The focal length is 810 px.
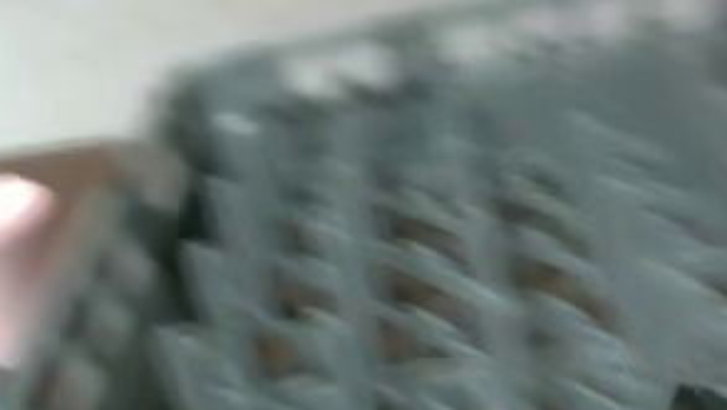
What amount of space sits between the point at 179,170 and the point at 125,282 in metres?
0.115

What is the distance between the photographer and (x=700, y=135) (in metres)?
0.447

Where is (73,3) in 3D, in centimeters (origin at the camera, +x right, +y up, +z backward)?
(-23.4, 16.2, -61.7)

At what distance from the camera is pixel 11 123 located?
0.687 m

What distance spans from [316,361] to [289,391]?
24mm

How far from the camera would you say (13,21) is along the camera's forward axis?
0.632 meters

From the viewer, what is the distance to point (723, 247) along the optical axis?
1.233 feet

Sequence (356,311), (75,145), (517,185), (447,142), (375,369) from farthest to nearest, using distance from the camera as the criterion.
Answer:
1. (75,145)
2. (447,142)
3. (517,185)
4. (356,311)
5. (375,369)

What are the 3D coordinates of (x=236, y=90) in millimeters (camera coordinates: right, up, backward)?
(-81, 73, -506)

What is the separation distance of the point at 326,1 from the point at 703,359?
36.8 centimetres

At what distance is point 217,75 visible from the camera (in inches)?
19.68

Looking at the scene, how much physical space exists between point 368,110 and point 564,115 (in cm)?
11.6

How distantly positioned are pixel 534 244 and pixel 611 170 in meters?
0.076

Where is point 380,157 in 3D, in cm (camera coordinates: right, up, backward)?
(0.9, 3.0, -51.7)

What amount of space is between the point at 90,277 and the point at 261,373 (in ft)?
0.298

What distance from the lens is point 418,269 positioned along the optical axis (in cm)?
41.3

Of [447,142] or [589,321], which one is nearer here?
[589,321]

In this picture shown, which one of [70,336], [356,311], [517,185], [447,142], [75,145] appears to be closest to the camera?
[70,336]

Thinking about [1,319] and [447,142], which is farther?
[447,142]

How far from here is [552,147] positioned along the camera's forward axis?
47.4 centimetres

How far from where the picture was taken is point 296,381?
0.358 meters

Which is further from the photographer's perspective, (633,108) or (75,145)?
(75,145)

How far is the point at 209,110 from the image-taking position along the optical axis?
50.8 cm
